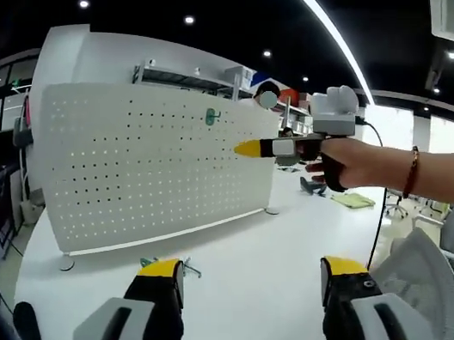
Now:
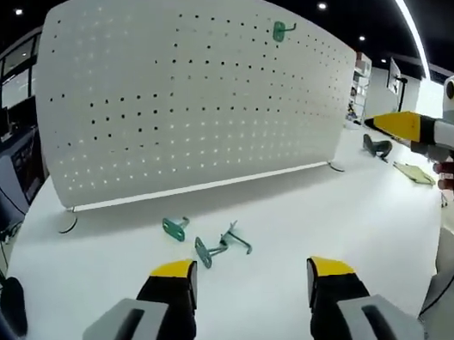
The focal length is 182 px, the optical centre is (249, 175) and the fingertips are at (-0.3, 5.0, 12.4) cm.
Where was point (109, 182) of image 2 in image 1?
[98, 234]
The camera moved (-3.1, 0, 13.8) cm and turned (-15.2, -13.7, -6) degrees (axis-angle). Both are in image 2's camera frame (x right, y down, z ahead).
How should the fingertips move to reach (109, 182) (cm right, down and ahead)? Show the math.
Match in image 1: (98, 234)
Lens distortion: too large to triangulate
Depth ≈ 24.0 cm
Right of the camera ≈ -23.5 cm
Down from the camera ≈ 1.1 cm
Offset = (right, down, depth) - fingertips = (-23.5, 1.1, 24.0) - (-0.3, 5.0, 12.4) = (-23.2, -3.9, 11.6) cm
Would the fingertips close on that exact spot? no
